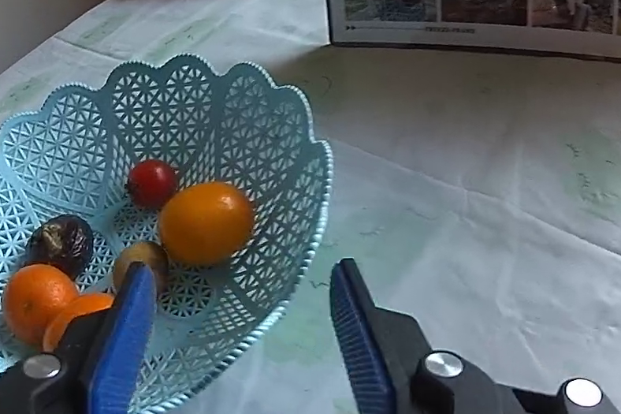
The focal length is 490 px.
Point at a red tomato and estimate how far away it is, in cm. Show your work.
Location: (152, 181)
Edge pixels: (152, 159), (152, 208)
Span in pixels = 208 - 159 = 49 px
Actual span ~ 2.6 cm
Depth = focal length * actual span / span in pixels = 490 * 2.6 / 49 = 26.0 cm
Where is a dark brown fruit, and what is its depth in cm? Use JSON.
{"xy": [60, 242], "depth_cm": 22.7}
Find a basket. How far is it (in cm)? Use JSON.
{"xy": [239, 128], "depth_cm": 25.3}
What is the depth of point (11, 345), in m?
0.201
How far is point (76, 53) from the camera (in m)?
0.456
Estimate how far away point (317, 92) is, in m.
0.308
